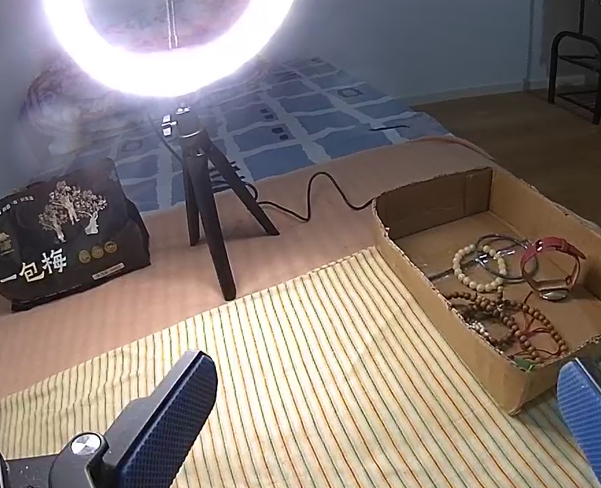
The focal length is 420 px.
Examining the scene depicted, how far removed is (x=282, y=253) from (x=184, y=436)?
0.417 meters

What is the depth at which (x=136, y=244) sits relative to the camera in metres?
0.511

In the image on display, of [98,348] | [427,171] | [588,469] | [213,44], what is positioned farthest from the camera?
[427,171]

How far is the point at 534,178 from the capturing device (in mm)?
1200

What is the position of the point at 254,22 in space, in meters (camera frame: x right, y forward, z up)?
(-0.049, 0.343, 0.197)

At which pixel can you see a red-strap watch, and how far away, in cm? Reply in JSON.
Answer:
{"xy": [554, 265], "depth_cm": 38.9}

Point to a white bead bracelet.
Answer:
(475, 265)

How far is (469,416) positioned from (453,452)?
34 millimetres

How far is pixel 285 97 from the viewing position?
1118 mm

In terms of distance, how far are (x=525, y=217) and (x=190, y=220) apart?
1.343 feet

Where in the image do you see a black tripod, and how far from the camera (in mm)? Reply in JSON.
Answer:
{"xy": [197, 158], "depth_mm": 434}

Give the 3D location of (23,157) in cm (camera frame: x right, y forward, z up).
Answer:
(-81.6, 101.5, 23.8)

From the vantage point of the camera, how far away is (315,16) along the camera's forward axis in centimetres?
154.6

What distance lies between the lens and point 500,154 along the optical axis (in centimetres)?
136.5

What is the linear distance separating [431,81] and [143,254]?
5.619 feet

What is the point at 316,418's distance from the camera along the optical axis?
315 millimetres

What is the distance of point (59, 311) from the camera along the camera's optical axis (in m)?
0.486

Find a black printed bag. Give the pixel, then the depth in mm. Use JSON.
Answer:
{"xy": [53, 238], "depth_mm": 479}

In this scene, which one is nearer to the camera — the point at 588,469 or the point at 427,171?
the point at 588,469

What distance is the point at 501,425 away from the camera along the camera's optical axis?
0.894 ft

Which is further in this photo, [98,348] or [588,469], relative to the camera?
[98,348]

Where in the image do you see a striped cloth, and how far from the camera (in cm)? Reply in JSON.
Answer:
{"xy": [355, 423], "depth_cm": 30.4}
